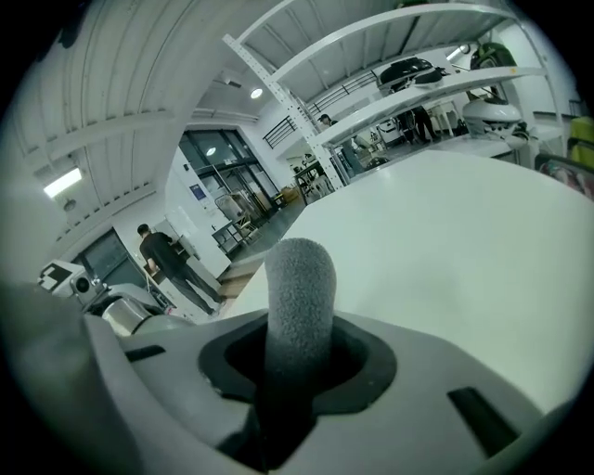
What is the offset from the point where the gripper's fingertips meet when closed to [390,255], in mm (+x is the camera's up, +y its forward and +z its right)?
(32, 44, 116)

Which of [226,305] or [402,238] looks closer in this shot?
[402,238]

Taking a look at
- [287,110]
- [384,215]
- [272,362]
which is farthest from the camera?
[287,110]

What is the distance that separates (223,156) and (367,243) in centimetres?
568.5

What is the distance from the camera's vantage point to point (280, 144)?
5565mm

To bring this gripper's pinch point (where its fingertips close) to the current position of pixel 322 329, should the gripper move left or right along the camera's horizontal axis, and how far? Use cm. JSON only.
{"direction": "right", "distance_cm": 1.9}

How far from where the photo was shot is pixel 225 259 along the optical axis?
2.926m

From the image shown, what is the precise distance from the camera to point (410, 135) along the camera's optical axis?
2.993 meters

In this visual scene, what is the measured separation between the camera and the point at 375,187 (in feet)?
1.228

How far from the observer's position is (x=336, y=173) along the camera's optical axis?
0.670 m

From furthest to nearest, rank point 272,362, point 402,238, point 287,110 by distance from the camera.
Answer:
point 287,110, point 402,238, point 272,362

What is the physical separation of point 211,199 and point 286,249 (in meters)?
4.094

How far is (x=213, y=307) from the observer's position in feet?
7.046

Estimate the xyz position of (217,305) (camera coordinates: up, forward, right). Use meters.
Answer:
(-1.192, 2.119, -1.435)

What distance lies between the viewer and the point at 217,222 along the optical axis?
3257 millimetres

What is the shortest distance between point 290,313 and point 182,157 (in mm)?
4746

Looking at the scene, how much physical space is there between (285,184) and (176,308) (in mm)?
5229

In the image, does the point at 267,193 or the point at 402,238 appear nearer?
the point at 402,238

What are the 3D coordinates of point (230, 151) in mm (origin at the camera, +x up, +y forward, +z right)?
(3252, 4481, -2587)

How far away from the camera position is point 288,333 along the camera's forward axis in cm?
6.1

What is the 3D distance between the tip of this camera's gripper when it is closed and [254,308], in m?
0.131

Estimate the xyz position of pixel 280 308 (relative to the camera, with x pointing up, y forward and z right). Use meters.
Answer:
(-0.037, 0.068, -0.010)

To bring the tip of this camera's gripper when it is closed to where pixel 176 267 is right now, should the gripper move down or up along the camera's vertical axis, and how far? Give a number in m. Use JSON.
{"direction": "down", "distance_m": 0.467}

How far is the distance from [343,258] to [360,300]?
81 mm

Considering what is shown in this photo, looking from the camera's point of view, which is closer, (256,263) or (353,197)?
(353,197)

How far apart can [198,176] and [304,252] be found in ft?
15.538

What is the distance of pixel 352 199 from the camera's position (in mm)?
402
